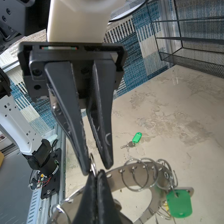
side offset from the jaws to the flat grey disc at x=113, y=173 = 1.5 cm to the right
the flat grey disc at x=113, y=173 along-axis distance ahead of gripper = 0.8 cm
